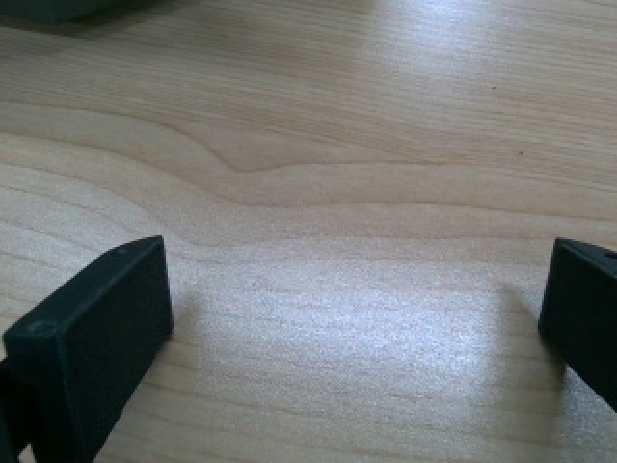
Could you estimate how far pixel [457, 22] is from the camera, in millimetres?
174mm

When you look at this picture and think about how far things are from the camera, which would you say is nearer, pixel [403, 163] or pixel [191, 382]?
Pixel [191, 382]

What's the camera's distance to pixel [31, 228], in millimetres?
129mm

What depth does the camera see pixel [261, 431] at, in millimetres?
100mm

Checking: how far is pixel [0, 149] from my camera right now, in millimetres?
144mm

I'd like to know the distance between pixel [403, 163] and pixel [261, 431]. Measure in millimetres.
91mm

